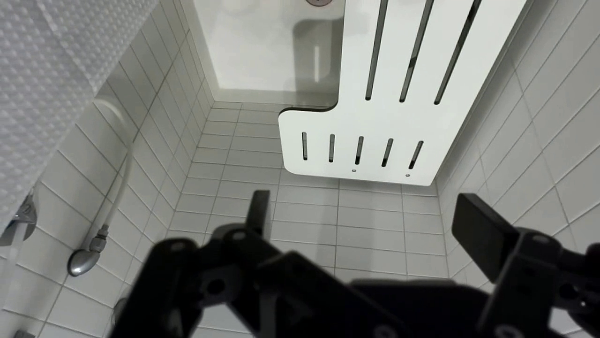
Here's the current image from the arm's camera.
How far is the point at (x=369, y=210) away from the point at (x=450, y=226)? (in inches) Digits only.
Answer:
10.5
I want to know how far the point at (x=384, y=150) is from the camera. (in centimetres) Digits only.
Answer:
108.5
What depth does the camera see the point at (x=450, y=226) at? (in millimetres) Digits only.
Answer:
1116
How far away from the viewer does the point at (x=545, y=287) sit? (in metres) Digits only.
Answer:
0.087
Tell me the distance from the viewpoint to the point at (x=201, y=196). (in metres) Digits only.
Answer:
1.266
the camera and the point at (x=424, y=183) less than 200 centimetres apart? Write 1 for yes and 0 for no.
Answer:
1
